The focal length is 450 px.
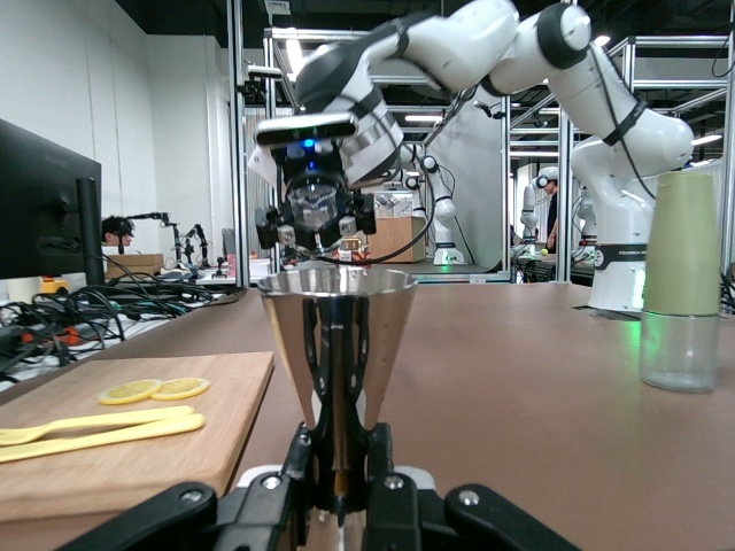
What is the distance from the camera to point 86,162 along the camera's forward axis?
114.9 centimetres

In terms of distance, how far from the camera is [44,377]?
1.812 ft

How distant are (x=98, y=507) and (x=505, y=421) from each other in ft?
1.048

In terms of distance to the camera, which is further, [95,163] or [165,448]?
[95,163]

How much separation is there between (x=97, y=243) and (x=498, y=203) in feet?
6.192

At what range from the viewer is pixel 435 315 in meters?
1.007

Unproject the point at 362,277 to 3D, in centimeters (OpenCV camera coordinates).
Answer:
(-0.3, -0.1, 15.2)

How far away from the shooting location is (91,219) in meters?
1.060

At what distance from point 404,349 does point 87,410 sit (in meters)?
0.421

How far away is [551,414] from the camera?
41.7cm

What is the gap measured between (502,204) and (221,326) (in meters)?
1.738

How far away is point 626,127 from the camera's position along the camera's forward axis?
2.285 feet

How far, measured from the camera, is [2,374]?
0.543 m

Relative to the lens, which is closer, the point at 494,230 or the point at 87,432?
the point at 87,432

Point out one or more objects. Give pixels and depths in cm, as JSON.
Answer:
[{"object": "jigger", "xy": [338, 332], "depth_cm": 11.3}]

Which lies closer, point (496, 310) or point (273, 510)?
point (273, 510)

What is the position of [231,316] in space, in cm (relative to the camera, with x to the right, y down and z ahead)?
(-32.3, 8.3, 102.9)

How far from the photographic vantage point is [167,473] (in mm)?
287
